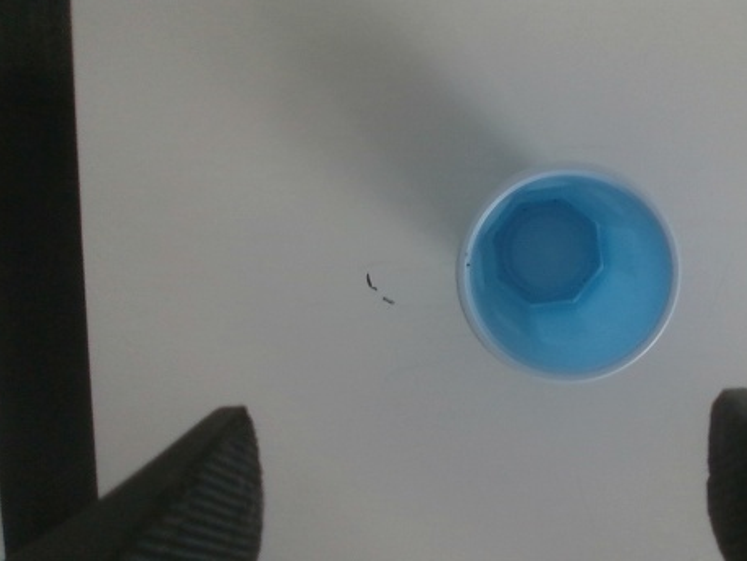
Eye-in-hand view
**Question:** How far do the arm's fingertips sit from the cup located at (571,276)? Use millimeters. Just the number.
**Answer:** 200

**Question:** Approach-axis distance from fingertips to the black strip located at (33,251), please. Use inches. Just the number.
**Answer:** 7.9

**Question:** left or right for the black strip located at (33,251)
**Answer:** left

